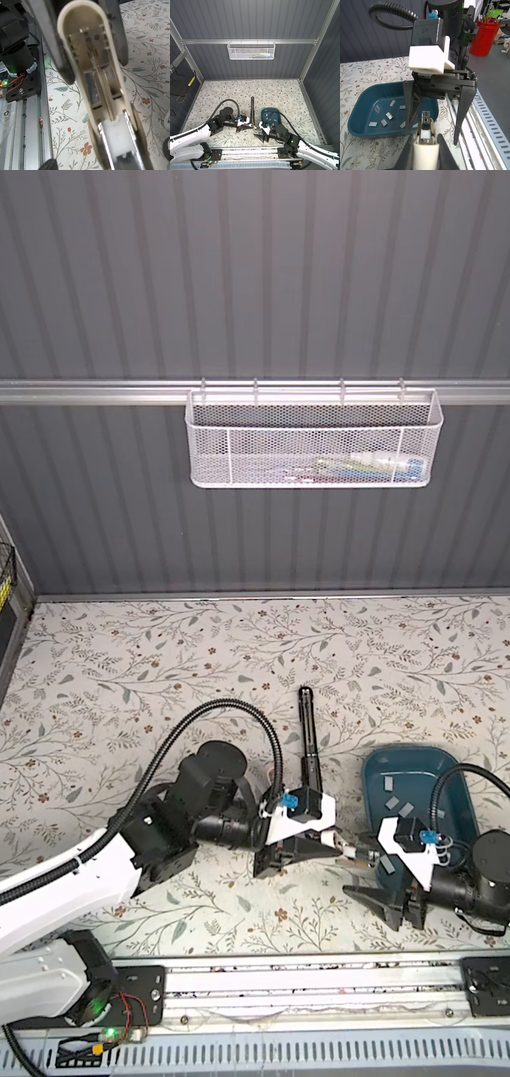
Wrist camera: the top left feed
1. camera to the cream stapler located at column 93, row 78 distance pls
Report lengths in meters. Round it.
0.08 m.
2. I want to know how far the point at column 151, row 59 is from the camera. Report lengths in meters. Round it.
0.36 m.
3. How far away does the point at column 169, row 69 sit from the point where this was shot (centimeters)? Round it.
32 cm.
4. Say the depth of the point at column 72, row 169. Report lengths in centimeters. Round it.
24 cm.
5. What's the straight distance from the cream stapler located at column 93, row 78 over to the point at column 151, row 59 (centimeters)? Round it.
32 cm.
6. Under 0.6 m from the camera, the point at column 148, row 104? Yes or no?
Yes.
